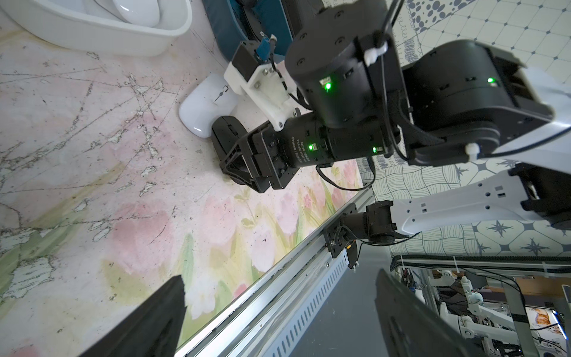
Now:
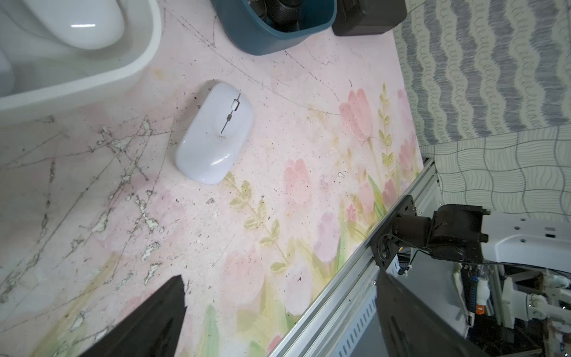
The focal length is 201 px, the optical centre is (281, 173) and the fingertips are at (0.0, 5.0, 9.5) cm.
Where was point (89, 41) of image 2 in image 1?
[135, 19]
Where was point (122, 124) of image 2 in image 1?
[144, 77]
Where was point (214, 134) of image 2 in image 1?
[210, 100]
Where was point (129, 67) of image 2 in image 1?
[169, 31]
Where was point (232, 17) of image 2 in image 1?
[226, 39]
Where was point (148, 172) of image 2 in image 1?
[156, 115]
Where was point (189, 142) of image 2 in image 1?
[190, 101]
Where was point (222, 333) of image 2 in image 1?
[196, 262]
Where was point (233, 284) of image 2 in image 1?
[209, 223]
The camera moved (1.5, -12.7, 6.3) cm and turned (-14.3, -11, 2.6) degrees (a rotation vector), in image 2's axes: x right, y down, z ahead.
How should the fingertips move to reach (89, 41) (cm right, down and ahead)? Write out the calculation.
In image 1: (135, 19)
Lens distortion: small, but non-square pixels can throw off triangulation
Depth ≈ 15.8 cm
Right of the camera ≈ -15.2 cm
Down from the camera ≈ -9.8 cm
Offset = (right, down, depth) - fingertips = (-15.2, -9.8, 15.8) - (0.0, 5.0, 9.5) = (-15.2, -14.8, 6.3) cm
Would the fingertips close on that exact spot? no
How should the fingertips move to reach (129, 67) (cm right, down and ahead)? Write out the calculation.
In image 1: (169, 31)
Lens distortion: small, but non-square pixels can throw off triangulation
Depth ≈ 13.6 cm
Right of the camera ≈ -10.3 cm
Down from the camera ≈ -6.8 cm
Offset = (right, down, depth) - fingertips = (-10.3, -6.8, 13.6) - (0.0, 5.0, 9.5) = (-10.3, -11.8, 4.1) cm
Would the fingertips close on that exact spot? no
